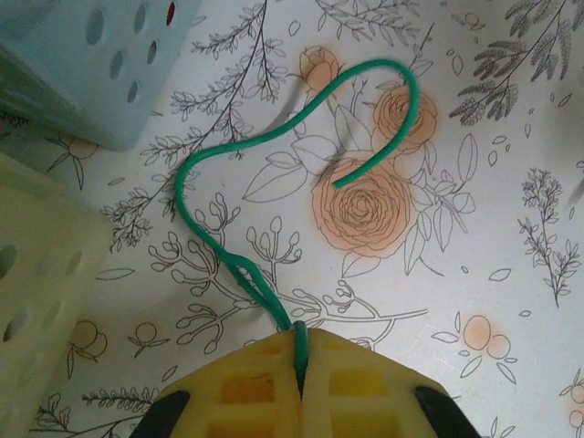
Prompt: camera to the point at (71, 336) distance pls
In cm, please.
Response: approximately 11.7 centimeters

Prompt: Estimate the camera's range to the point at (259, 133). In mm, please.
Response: approximately 135 millimeters

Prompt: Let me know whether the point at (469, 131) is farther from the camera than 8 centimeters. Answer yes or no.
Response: yes

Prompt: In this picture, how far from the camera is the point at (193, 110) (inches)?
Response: approximately 5.2 inches

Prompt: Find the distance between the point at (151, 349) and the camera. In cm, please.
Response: approximately 12.0 centimeters

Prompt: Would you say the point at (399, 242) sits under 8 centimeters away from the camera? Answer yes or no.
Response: no

